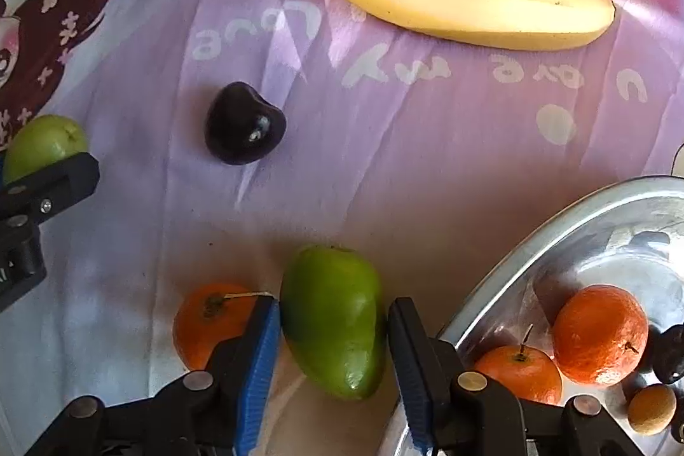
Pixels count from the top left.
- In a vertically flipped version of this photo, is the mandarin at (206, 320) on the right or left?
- Left.
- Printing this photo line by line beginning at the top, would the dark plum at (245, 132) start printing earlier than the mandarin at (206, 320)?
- Yes.
